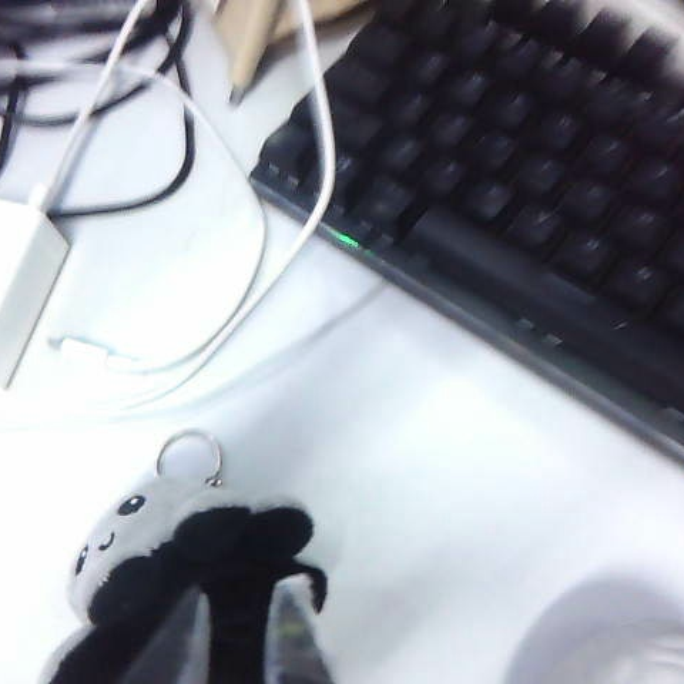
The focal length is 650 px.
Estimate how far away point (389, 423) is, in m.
0.24
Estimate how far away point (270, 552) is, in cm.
17.8
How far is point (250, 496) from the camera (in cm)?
23.7
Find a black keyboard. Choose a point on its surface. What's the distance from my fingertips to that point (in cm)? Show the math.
Where the fingertips would meet: pixel (238, 592), depth ≈ 9.6 cm
Black keyboard: pixel (539, 181), depth ≈ 23.4 cm
Ahead = object depth - fingertip depth = 23.4 - 9.6 = 13.8 cm
Right of the fingertips ≈ 9.5 cm
Down from the fingertips ≈ -9.4 cm
Total distance = √(ahead² + right² + down²) = √(13.8² + 9.5² + (-9.4)²) = 19.2 cm
